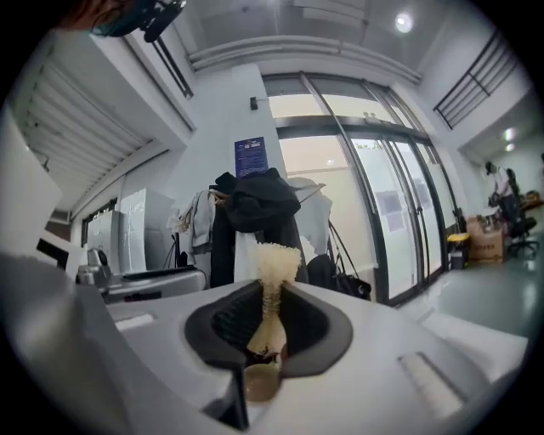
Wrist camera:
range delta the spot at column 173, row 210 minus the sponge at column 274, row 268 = 0.65 m
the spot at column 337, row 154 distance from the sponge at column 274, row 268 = 1.92 m
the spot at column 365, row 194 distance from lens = 1.33 m
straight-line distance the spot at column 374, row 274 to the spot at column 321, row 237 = 1.18 m
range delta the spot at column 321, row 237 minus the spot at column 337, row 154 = -0.83 m
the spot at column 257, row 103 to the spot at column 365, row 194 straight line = 1.76 m
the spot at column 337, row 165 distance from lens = 1.51 m
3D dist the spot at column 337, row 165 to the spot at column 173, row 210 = 1.81 m
